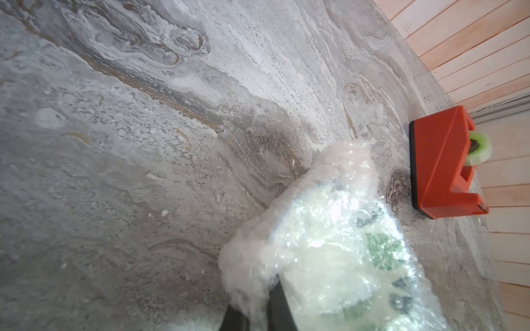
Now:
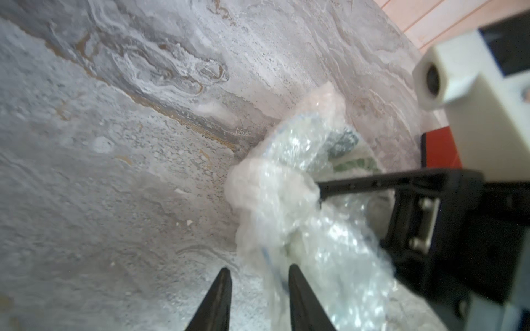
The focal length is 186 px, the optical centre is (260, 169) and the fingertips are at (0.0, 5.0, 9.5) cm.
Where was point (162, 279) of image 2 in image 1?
[131, 280]
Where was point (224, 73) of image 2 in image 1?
[204, 44]
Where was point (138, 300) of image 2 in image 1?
[99, 308]
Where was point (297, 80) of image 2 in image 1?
[286, 59]
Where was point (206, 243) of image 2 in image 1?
[186, 236]
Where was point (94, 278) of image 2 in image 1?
[38, 284]
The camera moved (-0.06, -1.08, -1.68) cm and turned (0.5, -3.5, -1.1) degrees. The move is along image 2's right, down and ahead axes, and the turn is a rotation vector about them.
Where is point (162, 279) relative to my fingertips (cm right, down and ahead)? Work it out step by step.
Match in image 1: (131, 280)
Lens distortion: small
Without the rotation = (131, 280) rotated by (-0.5, 3.5, 1.1) degrees = (145, 275)
Disparity in x = 145 − 162 = -17 px
Pixels from centre = 145 − 260 = -115 px
Depth = (focal length × move right − pixels from centre × move ahead) / disparity = (186 × (-0.06) − (-115) × (-1.68)) / (-17) = (-11.16 − 193.2) / (-17) = -204.36 / (-17) = 12.0 cm
Right of the camera ≈ -6.3 cm
Down from the camera ≈ 6.6 cm
Offset = (right, down, depth) − fingertips = (-6.3, 6.6, 12.0) − (0.0, 5.0, 9.5) = (-6.3, 1.6, 2.5) cm
Between the fingers? no
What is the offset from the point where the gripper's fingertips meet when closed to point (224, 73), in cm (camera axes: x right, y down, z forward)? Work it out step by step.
Match in image 1: (204, 44)
Lens distortion: small
Without the rotation = (204, 44) rotated by (-0.5, 3.5, 1.1) degrees = (219, 47)
Disparity in y = 47 − 73 = -26 px
Pixels from centre = 47 − 169 = -122 px
Depth = (focal length × move down − pixels from centre × move ahead) / disparity = (186 × (-1.08) − (-122) × (-1.68)) / (-26) = (-200.88 − 204.96) / (-26) = -405.84 / (-26) = 15.6 cm
Right of the camera ≈ -3.0 cm
Down from the camera ≈ -7.5 cm
Offset = (right, down, depth) − fingertips = (-3.0, -7.5, 15.6) − (0.0, 5.0, 9.5) = (-3.0, -12.5, 6.1) cm
Between the fingers? no
